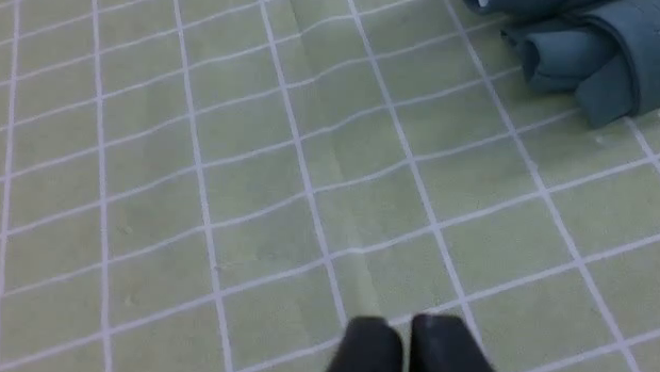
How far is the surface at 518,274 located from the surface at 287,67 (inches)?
Around 7.0 in.
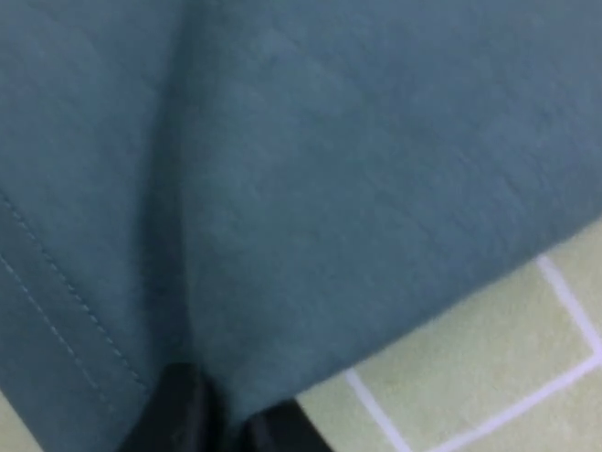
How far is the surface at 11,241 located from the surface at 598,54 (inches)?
Around 4.4 in.
